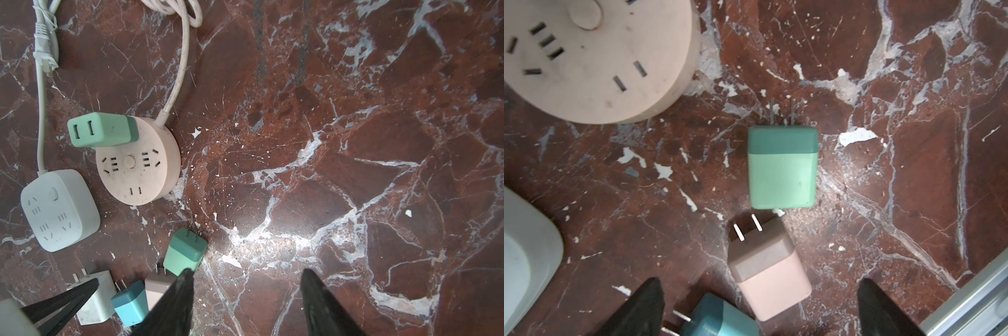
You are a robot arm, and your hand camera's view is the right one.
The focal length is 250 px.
What translation, sideways and vertical only, points the jaws at the round pink power strip located at column 584, row 25? -> 8.6 cm left / 8.5 cm up
Please report the left/right offset of the pink plug located at column 769, row 271 from the gripper. -> 0.5 cm right
Give me the in-plane correction for aiming the gripper at the green plug located at column 782, row 168. -> 1.2 cm right / 1.6 cm up
gap between jaw tips and the blue plug located at column 714, row 334? -> 8.6 cm
